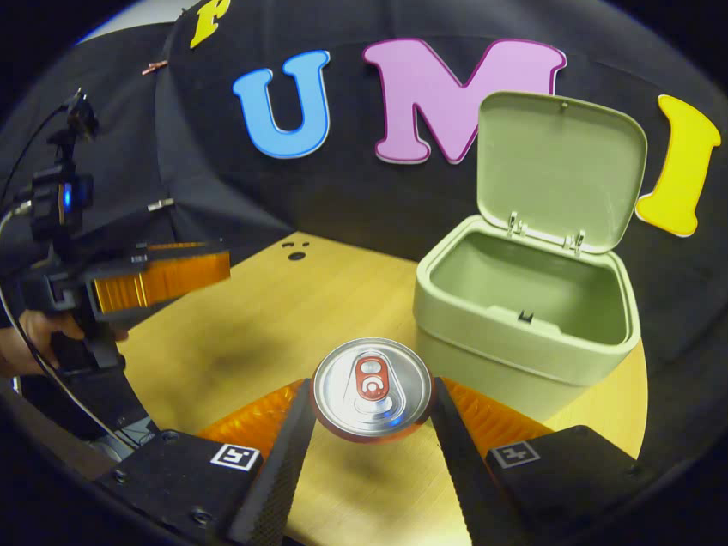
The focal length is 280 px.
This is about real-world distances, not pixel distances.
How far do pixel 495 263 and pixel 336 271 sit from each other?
44.4cm

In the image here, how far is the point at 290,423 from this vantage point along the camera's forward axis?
0.309ft

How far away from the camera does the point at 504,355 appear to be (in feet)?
0.606

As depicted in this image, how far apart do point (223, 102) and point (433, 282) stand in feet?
2.492

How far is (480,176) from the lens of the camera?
293 millimetres

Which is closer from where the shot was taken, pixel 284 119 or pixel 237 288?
pixel 284 119

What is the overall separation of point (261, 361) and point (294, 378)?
80 mm

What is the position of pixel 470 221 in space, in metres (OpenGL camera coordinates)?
(0.132, 0.071, -0.318)

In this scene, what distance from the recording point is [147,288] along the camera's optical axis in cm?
14.9

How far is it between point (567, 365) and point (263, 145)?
76.6 cm

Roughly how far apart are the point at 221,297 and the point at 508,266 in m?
0.652

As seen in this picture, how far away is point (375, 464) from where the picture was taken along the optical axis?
295 mm

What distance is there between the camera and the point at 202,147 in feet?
2.358

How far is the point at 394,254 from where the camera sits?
0.738 metres

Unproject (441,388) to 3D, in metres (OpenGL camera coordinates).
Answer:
(0.040, -0.069, -0.129)

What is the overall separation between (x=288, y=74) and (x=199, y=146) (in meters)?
0.478

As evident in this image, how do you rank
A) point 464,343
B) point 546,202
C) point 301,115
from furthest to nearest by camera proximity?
point 301,115, point 546,202, point 464,343

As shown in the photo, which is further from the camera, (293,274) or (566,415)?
(293,274)

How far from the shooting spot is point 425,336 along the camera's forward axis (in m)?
0.237

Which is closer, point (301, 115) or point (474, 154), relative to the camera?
point (474, 154)

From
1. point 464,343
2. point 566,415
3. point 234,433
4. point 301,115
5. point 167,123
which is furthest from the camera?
point 167,123

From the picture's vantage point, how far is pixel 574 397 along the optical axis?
0.163m

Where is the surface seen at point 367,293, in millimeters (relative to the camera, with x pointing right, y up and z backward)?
(7, -53, -632)
